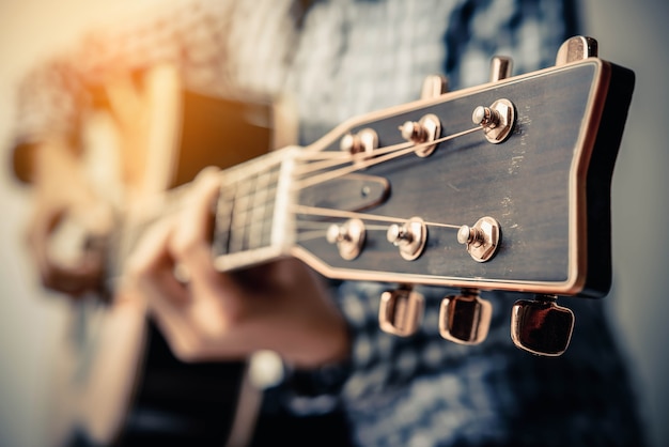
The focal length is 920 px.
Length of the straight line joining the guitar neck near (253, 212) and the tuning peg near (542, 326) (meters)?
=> Measured in 3D, the distance from the guitar neck near (253, 212) to the tuning peg near (542, 326) is 0.178 meters.
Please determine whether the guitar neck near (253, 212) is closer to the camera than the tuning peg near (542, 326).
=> no
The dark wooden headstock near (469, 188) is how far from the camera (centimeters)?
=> Seen from the camera, the dark wooden headstock near (469, 188) lies at a depth of 31.0 centimeters.
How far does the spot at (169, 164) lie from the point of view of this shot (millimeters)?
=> The distance from the camera to the spot at (169, 164) is 579 millimeters.
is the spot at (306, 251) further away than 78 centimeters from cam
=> no
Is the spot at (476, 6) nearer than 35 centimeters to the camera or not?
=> no
